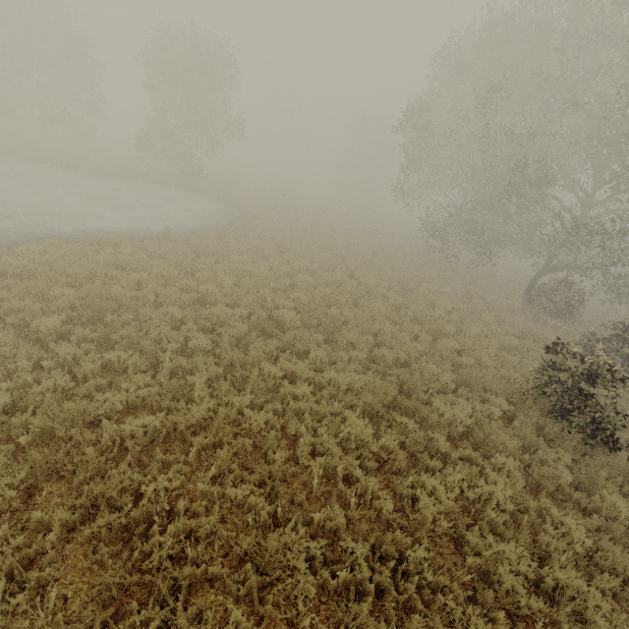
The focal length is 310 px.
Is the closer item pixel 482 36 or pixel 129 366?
pixel 129 366

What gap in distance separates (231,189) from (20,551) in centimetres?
2997

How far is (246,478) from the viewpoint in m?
5.00

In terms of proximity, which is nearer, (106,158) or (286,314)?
(286,314)

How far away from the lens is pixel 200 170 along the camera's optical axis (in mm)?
27719

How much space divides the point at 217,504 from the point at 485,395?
747cm

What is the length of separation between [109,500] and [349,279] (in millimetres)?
11709

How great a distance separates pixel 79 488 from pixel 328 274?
11454mm

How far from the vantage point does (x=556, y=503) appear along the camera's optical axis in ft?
20.8

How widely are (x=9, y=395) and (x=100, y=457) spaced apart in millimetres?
2151

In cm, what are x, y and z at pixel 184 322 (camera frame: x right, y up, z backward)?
(-351, -22, -847)

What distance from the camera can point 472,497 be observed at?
548 centimetres

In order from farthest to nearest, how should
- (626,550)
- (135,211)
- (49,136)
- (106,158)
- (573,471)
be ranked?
1. (49,136)
2. (106,158)
3. (135,211)
4. (573,471)
5. (626,550)

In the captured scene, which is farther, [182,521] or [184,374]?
[184,374]

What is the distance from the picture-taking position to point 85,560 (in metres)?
3.83

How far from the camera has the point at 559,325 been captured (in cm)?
1602

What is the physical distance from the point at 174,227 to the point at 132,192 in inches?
314

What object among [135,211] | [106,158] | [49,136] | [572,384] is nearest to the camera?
[572,384]

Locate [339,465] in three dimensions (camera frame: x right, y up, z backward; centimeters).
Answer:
(44, -267, -557)

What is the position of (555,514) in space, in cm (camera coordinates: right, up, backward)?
(420, -349, -548)

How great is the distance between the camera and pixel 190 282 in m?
9.80
